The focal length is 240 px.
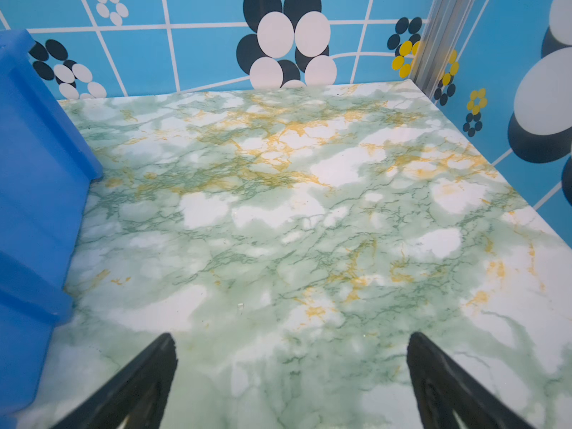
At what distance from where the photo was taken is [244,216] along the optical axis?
229mm

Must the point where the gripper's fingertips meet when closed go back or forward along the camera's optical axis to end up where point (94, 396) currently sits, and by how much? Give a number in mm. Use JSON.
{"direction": "back", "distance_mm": 27}

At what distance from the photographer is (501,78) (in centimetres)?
33.5

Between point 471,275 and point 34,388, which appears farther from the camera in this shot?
point 471,275

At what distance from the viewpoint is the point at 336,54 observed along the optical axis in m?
0.408

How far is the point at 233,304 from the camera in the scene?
0.584 feet

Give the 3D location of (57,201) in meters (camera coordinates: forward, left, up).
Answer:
(0.185, 0.184, 0.010)

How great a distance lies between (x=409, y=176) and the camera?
277 mm

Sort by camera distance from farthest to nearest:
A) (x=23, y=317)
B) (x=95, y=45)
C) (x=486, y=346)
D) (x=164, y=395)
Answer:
(x=95, y=45) → (x=486, y=346) → (x=23, y=317) → (x=164, y=395)

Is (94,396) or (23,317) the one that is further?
(23,317)

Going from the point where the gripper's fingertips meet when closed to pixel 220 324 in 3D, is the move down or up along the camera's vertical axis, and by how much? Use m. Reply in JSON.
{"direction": "down", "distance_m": 0.022}

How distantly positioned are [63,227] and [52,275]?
0.127 ft

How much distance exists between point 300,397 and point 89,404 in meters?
0.117

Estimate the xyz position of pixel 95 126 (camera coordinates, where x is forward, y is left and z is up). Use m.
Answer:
(0.300, 0.248, 0.107)

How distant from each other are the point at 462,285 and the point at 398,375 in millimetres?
92

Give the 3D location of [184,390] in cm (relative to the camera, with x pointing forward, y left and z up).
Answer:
(14.4, 6.2, -9.9)

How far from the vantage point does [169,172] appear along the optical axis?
260 mm

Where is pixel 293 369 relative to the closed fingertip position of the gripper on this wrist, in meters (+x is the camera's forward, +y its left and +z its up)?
(0.060, -0.008, -0.043)

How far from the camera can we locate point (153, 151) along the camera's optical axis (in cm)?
27.9

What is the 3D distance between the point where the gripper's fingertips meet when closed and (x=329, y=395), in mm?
81

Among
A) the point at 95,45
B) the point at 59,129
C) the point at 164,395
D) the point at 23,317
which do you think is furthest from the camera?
the point at 95,45

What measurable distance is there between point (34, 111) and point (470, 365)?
0.358m

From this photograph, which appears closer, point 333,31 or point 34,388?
point 34,388

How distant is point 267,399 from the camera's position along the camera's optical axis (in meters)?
0.145

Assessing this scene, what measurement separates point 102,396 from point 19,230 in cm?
14.5

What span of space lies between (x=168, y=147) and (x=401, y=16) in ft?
1.322

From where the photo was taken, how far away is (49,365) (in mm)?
149
